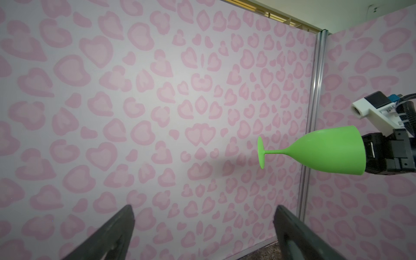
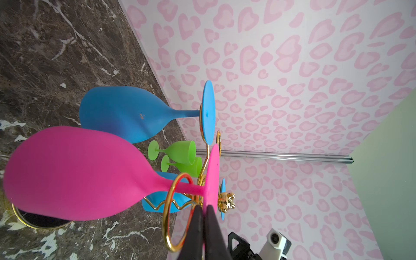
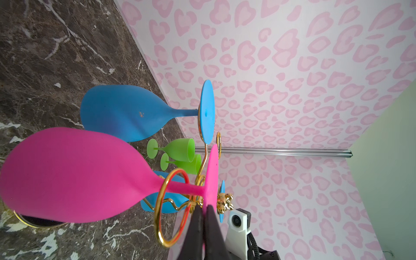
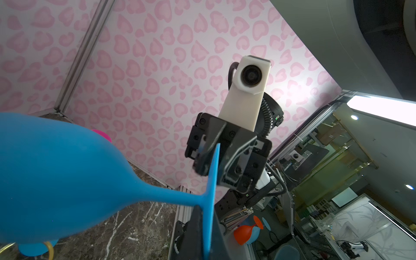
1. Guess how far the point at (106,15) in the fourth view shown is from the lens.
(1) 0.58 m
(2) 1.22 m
1
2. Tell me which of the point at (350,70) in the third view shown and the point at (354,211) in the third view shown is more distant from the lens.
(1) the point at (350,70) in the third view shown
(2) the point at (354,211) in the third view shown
2
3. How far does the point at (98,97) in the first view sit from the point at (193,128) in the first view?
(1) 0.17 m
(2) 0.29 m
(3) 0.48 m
2
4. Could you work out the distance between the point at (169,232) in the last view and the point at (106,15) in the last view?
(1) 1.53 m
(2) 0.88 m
2
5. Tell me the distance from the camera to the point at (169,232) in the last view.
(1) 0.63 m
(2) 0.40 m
1
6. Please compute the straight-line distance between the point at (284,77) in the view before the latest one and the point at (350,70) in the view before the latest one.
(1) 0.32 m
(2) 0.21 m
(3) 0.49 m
2
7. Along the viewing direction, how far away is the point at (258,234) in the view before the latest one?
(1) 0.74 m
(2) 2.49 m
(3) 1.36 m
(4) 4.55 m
1
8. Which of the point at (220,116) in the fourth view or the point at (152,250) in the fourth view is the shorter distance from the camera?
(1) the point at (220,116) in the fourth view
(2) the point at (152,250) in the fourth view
1
